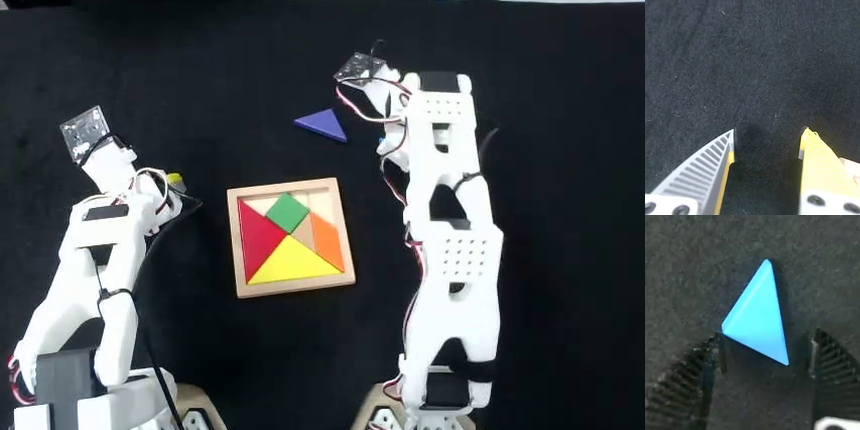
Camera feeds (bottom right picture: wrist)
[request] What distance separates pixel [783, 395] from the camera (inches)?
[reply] 6.1
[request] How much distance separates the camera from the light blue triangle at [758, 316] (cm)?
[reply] 12.0
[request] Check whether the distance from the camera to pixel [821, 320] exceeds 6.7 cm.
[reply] Yes.
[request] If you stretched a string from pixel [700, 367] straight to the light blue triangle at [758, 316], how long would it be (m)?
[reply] 0.032
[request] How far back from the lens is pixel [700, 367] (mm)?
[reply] 108
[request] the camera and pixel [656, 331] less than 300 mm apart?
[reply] Yes.
